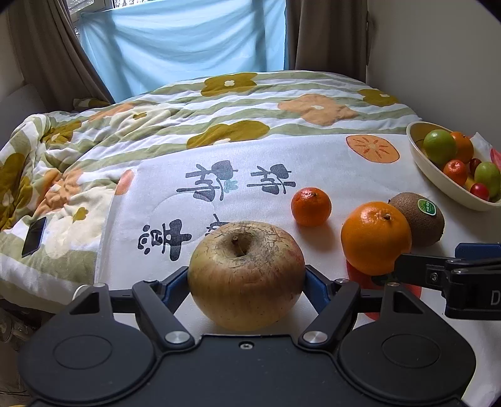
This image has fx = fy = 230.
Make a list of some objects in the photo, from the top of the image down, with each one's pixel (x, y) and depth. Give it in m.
1. blue cloth: [139, 48]; 1.069 m
2. orange fruit: [374, 148]; 0.293 m
3. floral bed quilt: [61, 173]; 0.681 m
4. orange fruit: [310, 206]; 0.197 m
5. green fruit: [426, 221]; 0.164 m
6. orange fruit: [375, 234]; 0.149 m
7. small red fruit: [365, 281]; 0.171 m

